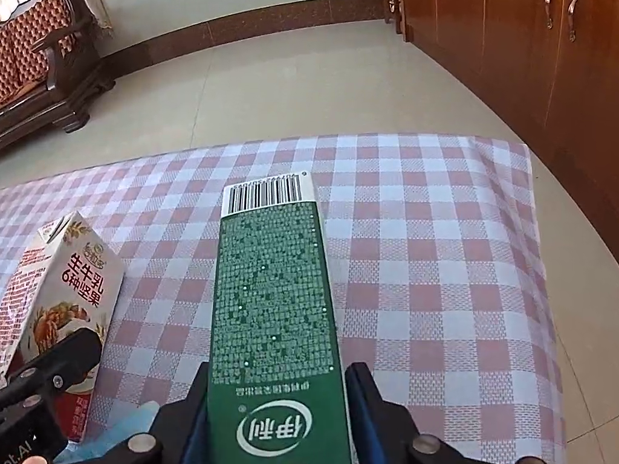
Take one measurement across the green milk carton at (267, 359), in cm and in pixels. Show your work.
Actual size: about 3.6 cm
Endpoints: (210, 364), (339, 354)
Size in the image = sqrt((339 - 210)^2 + (364 - 354)^2) = 129 px
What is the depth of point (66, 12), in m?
1.510
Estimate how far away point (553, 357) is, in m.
0.147
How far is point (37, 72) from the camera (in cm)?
170.2
